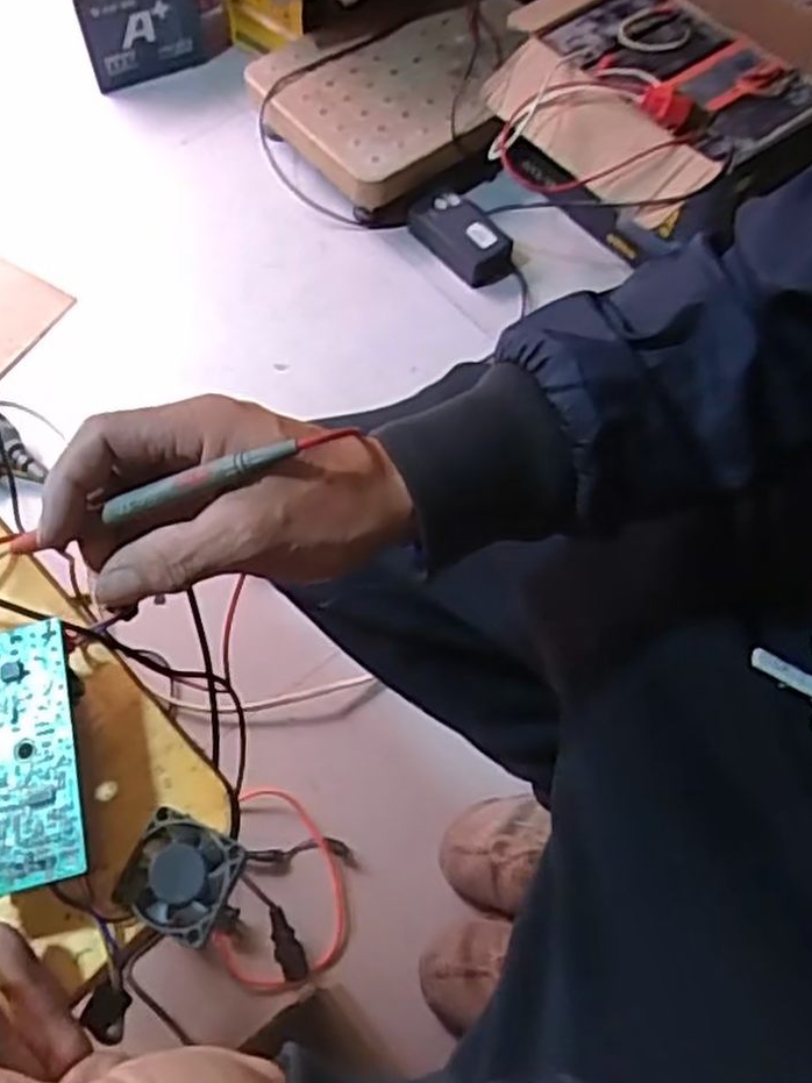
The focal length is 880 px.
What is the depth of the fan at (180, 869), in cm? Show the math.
Edge pixels: (126, 863), (234, 916)
True size ≈ 4.6 cm
Size in the image = √((234 - 126)² + (916 - 863)²) = 120 px
Distance from the camera = focal length × true size / size in the image = 880 × 4.6 / 120 = 33.7 cm
